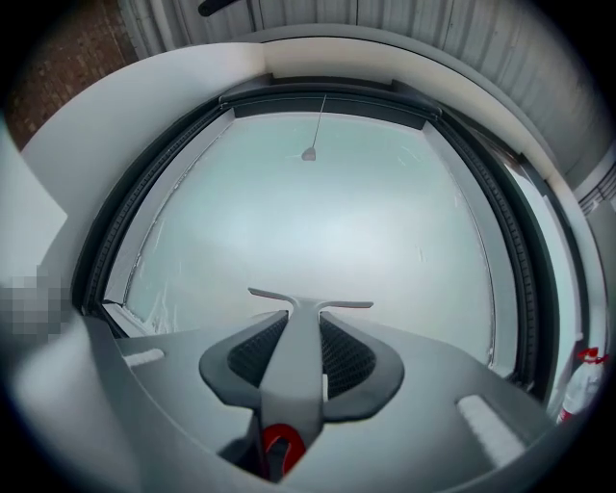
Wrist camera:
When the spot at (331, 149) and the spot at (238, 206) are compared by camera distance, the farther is the spot at (331, 149).
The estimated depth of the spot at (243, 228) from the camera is 24 cm.
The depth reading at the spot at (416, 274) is 19 cm.
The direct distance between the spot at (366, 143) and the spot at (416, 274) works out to 36 cm.
